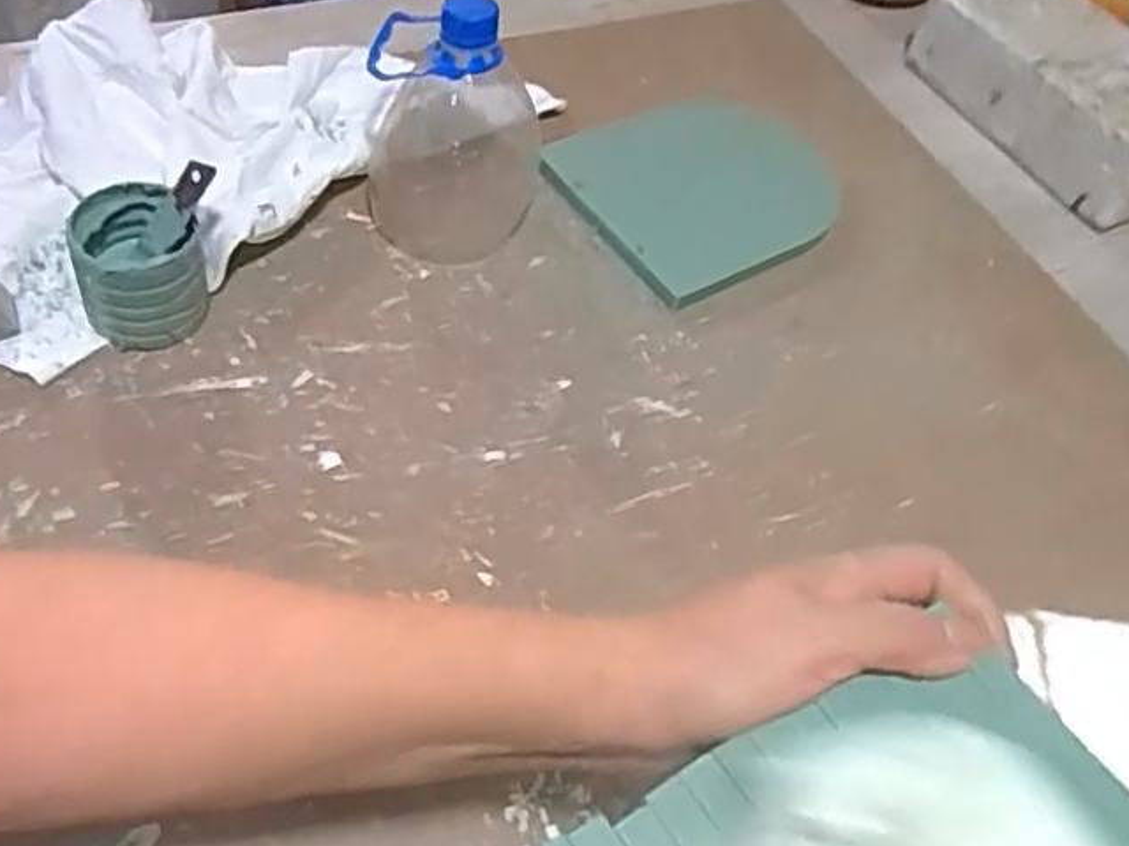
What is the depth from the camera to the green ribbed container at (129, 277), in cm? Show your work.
Opposite edges: (137, 183), (137, 351)
Real span across the view ≈ 8.9 cm
Apparent span = 351 - 183 = 168 px
Focal length ≈ 1010 px
Depth = focal length · real span / apparent span = 1010 · 8.9 / 168 = 53.5 cm
